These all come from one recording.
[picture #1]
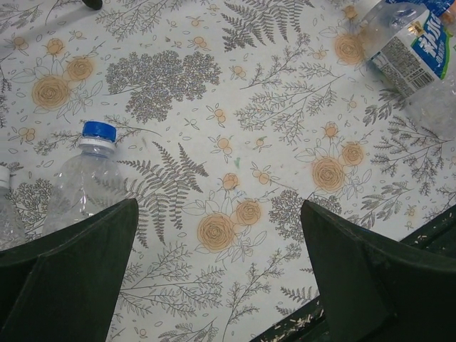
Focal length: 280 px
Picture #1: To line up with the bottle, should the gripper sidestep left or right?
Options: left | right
left
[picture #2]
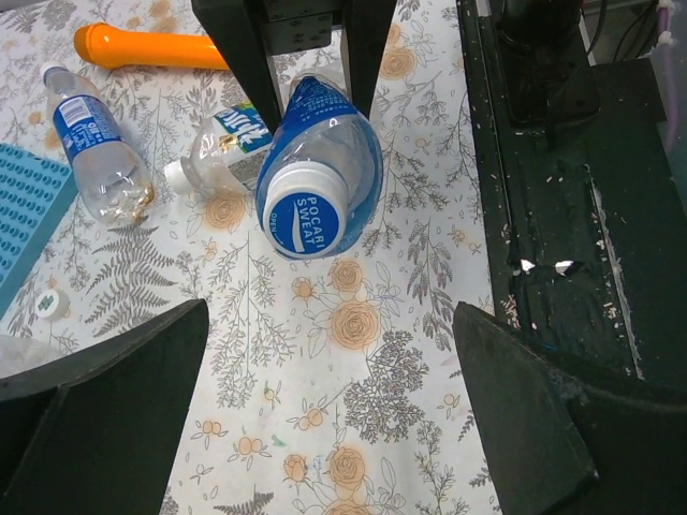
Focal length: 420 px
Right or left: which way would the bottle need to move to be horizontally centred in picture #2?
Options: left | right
right
